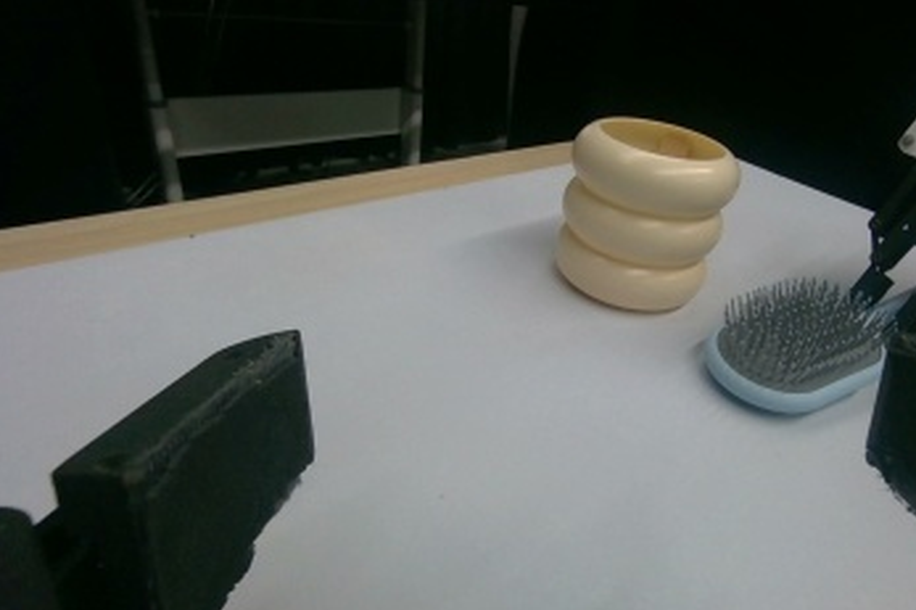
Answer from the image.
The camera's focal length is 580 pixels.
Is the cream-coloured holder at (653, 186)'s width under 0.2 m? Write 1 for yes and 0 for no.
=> 1
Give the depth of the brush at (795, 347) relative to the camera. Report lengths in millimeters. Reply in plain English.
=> Looking through the camera, the brush at (795, 347) is about 313 mm away.
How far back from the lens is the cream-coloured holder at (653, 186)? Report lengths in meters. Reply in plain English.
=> From the lens, the cream-coloured holder at (653, 186) is about 0.315 m away.
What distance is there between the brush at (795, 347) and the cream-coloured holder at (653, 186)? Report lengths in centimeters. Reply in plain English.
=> The estimated distance from the cream-coloured holder at (653, 186) to the brush at (795, 347) is 11.8 cm.
